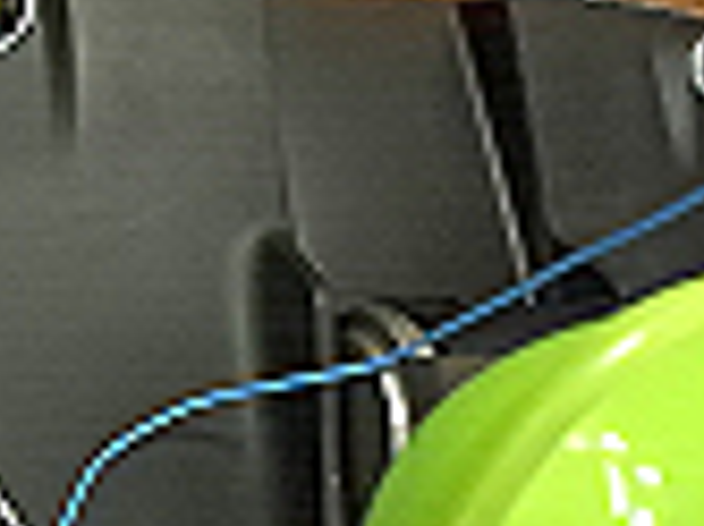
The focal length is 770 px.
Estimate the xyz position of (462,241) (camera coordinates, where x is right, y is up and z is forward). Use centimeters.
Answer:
(7.3, 1.4, 55.3)

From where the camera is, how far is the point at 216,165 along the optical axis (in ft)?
1.48

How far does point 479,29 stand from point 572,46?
67 mm

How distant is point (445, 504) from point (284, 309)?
314 mm

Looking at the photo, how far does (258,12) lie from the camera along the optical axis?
0.49 meters

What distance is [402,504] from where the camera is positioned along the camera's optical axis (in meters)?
0.12

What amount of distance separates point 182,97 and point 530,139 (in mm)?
249

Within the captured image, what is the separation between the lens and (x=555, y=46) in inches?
23.57

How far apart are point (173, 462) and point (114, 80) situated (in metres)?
0.22

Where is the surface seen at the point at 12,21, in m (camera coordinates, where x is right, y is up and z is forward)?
(-0.187, 0.135, 0.407)

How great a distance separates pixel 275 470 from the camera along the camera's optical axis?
15.91 inches

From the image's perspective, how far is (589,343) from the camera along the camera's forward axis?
0.12 m

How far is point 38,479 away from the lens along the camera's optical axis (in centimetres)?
35.9

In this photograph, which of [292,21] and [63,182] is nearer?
[63,182]

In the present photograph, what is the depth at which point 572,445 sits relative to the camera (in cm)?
15.4

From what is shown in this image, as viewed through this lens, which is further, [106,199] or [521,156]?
[521,156]

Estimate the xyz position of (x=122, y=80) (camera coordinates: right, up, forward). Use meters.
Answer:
(-0.134, 0.107, 0.441)

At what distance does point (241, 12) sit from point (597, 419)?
0.40 m

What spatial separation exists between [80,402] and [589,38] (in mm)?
455

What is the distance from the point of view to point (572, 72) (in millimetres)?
600

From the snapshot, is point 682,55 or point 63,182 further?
point 682,55
